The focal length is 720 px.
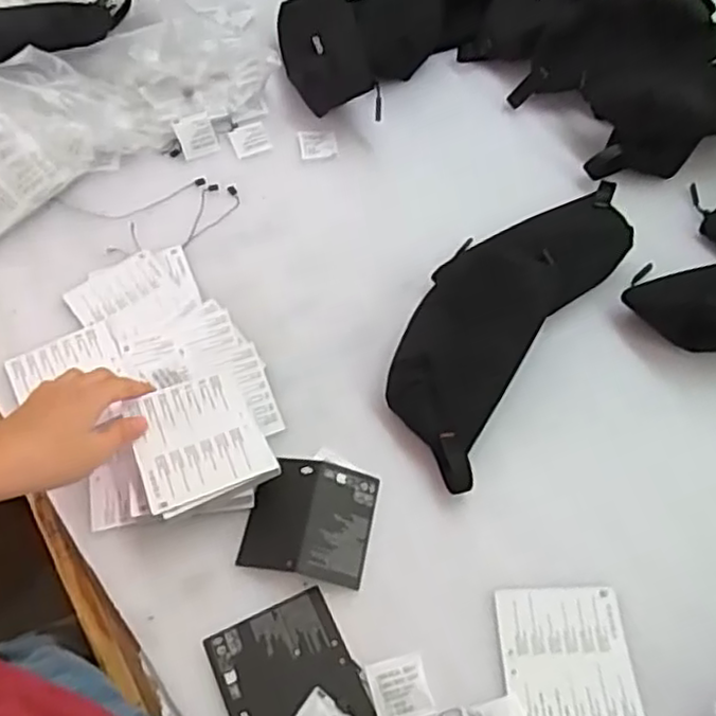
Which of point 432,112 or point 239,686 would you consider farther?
point 432,112

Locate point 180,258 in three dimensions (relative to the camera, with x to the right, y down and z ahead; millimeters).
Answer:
(-170, -95, 692)

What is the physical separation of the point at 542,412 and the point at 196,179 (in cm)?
41.4

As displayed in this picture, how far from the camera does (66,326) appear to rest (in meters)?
0.653

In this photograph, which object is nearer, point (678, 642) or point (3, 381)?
point (678, 642)

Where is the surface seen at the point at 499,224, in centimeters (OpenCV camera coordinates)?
(13.7, -13.0, 70.0)

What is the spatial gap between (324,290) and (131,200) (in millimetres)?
220

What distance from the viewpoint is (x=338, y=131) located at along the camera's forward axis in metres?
0.773

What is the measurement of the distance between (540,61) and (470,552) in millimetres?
553

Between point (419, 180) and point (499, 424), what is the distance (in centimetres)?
27.4

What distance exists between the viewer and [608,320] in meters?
0.659

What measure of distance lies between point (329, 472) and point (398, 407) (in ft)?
0.254

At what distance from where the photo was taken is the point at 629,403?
25.04 inches

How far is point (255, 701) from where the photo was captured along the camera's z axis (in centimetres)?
48.4

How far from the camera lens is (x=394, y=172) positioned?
2.429 ft

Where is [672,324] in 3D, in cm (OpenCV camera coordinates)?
(27.3, -2.9, 62.6)

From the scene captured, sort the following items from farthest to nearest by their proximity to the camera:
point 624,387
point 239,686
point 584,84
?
1. point 584,84
2. point 624,387
3. point 239,686

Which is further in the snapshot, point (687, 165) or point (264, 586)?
point (687, 165)

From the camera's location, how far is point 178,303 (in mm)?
653

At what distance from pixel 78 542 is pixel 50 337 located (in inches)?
7.80

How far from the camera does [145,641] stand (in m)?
0.507

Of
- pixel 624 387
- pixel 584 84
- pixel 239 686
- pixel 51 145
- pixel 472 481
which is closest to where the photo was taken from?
pixel 239 686

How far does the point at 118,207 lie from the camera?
717 millimetres
